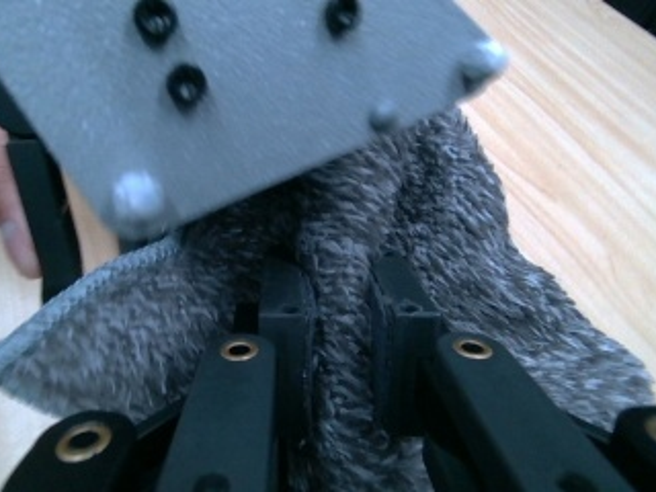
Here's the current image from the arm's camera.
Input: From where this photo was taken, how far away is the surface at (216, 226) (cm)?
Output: 9
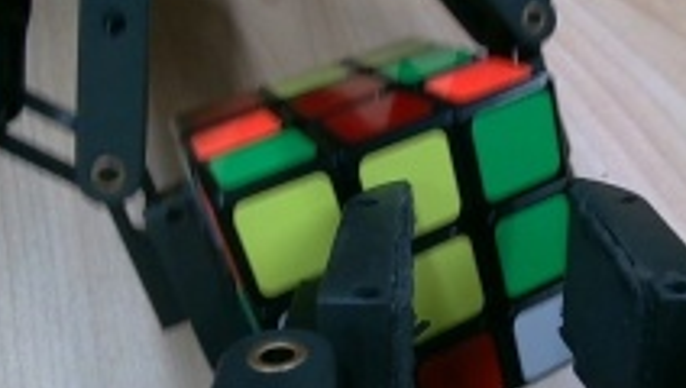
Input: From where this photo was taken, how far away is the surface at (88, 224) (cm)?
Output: 18
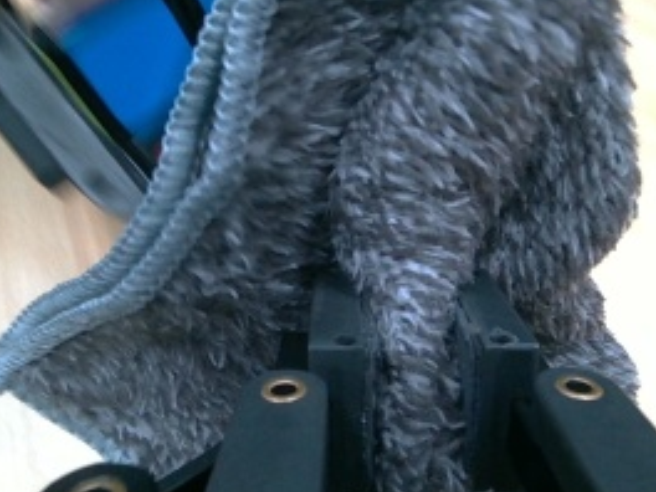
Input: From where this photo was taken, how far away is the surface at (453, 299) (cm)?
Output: 8
